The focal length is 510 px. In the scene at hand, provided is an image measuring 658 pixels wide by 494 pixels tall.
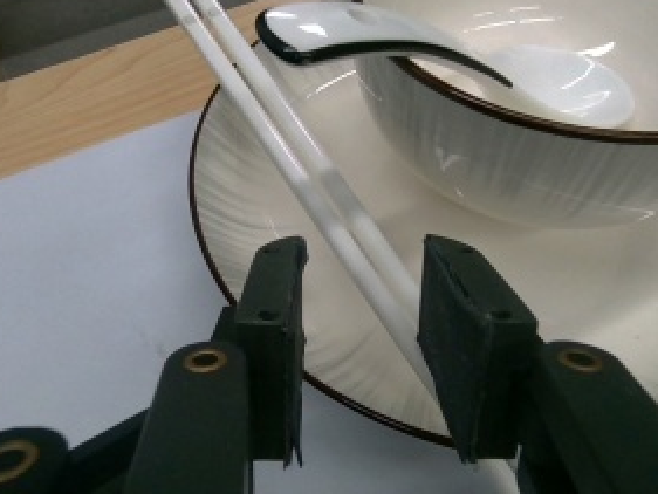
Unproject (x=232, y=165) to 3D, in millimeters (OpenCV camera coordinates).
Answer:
(-31, -26, 162)

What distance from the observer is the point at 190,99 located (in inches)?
9.65

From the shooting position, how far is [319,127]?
18.5cm

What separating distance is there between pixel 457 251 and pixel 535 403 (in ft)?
0.099

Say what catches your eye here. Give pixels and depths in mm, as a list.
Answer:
- white spoon [366, 31]: 98 mm
- white bowl [574, 167]: 103 mm
- white plate [263, 193]: 166 mm

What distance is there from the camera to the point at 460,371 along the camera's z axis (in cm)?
7.9

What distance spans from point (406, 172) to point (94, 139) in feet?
0.491

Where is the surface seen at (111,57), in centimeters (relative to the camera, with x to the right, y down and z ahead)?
(-11.6, -10.1, 26.6)

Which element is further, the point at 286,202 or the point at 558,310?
the point at 286,202

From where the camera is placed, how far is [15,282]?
0.549 ft

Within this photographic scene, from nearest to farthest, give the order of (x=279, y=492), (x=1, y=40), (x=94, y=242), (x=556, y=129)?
1. (x=556, y=129)
2. (x=279, y=492)
3. (x=94, y=242)
4. (x=1, y=40)

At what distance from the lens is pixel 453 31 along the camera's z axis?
6.23 inches

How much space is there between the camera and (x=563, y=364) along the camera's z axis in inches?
2.65

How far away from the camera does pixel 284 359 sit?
0.235ft

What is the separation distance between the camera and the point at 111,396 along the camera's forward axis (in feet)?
0.475

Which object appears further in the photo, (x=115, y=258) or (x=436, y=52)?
(x=115, y=258)

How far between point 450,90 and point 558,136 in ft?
0.073

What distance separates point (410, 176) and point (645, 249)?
2.91 inches
